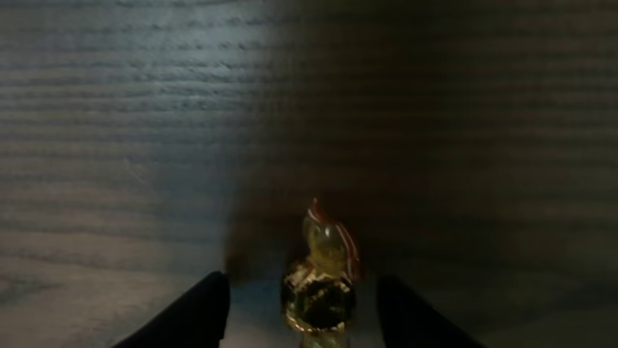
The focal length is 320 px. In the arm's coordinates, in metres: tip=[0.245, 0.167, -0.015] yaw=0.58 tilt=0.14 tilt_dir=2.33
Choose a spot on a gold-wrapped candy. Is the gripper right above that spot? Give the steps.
Gold-wrapped candy: at (323, 266)
Where the gripper would land: (308, 274)
Offset right in the image ≈ 0.003 m
Offset up in the image ≈ 0.012 m
Image right, in the arm's axes = (cos(yaw), sin(yaw)) = (cos(0.58), sin(0.58)) = (0.836, 0.548)
Image up, in the arm's axes = (-sin(yaw), cos(yaw)) = (-0.548, 0.836)
Move = offset right × image right + offset up × image up = 0.003 × (0.836, 0.548) + 0.012 × (-0.548, 0.836) = (-0.004, 0.012) m
Goal = tip + move = (0.245, 0.167) + (-0.004, 0.012) = (0.241, 0.179) m
Distance to move = √((-0.004)² + 0.012²) = 0.013 m
Lined up (within 0.02 m)? 0.013 < 0.02, so yes
